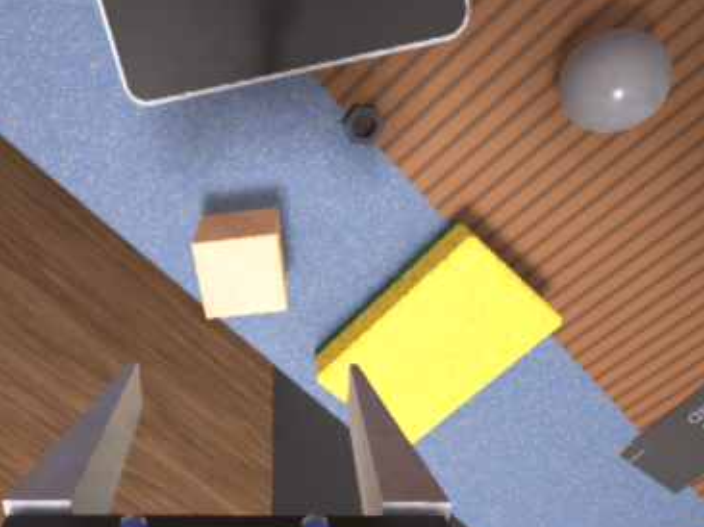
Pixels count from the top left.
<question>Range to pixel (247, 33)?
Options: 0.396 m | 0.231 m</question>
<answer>0.231 m</answer>
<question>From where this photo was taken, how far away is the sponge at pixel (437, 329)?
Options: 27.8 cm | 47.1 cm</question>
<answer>27.8 cm</answer>
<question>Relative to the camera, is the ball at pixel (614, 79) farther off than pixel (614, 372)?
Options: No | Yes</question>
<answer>No</answer>
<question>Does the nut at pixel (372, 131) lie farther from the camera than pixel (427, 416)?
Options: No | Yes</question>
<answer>No</answer>
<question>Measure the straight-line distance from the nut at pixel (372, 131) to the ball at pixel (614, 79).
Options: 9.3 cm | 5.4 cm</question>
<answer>9.3 cm</answer>
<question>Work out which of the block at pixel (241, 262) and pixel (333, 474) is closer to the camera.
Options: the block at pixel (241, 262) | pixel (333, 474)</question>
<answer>the block at pixel (241, 262)</answer>
